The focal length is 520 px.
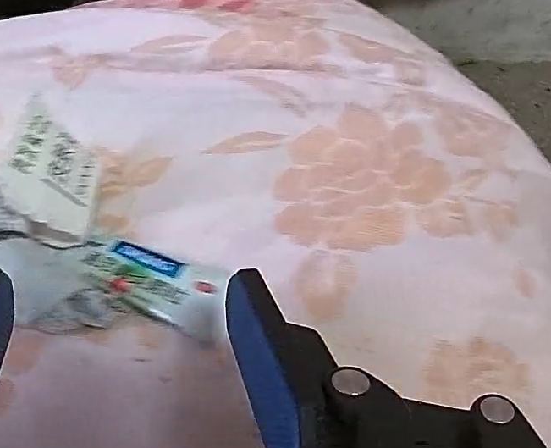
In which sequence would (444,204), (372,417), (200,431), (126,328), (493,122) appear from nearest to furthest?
(372,417), (200,431), (126,328), (444,204), (493,122)

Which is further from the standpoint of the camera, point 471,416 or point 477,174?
point 477,174

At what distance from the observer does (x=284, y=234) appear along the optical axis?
169 millimetres

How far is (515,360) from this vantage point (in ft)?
0.453

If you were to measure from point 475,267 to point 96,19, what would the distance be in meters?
0.202

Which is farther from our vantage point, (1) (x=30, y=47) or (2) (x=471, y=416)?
(1) (x=30, y=47)

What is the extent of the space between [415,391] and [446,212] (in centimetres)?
6.5

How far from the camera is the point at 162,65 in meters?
0.212

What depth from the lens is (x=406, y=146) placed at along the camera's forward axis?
0.623 ft

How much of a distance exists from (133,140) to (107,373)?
9.8 cm

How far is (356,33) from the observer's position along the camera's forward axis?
0.754 feet

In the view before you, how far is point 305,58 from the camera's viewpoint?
21.3 cm

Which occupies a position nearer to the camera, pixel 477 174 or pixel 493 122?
pixel 477 174

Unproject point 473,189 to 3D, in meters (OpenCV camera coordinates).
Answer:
(0.073, -0.010, 0.180)

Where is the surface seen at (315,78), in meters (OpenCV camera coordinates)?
(0.018, -0.058, 0.207)

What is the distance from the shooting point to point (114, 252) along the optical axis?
165 millimetres

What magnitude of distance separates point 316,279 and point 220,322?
0.101 ft

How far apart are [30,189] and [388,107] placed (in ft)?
0.453

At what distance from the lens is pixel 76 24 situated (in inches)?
9.00

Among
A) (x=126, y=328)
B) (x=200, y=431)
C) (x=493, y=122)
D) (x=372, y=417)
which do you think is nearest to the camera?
(x=372, y=417)

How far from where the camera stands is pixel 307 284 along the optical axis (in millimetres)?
155

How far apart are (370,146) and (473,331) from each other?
8.0 centimetres

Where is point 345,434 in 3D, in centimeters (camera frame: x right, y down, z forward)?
(1.3, 3.4, 7.9)
